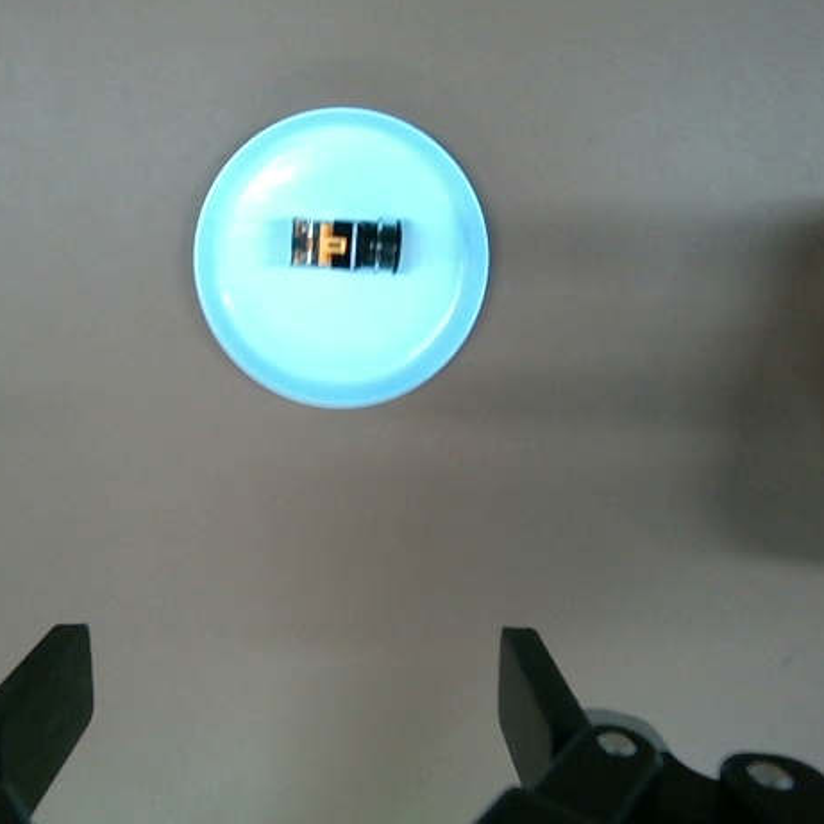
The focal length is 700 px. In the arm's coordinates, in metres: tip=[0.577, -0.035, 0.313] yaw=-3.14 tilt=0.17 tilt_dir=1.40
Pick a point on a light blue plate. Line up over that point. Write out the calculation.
Light blue plate: at (327, 336)
Going straight down, the gripper lands at: (337, 374)
Error right in the picture: about -0.006 m
Error up in the picture: about 0.025 m
Picture right, in the arm's axes = (cos(yaw), sin(yaw)) = (cos(-3.14), sin(-3.14)) = (-1.000, -0.002)
Picture up, in the arm's axes = (-sin(yaw), cos(yaw)) = (0.002, -1.000)
Move = error right * picture right + error up * picture up = -0.006 * (-1.000, -0.002) + 0.025 * (0.002, -1.000) = (0.006, -0.025) m
Goal = tip + move = (0.577, -0.035) + (0.006, -0.025) = (0.583, -0.060) m
Distance to move = sqrt(0.006^2 + (-0.025)^2) = 0.026 m
Lined up before moving (within 0.02 m)? 0.026 >= 0.02, so no
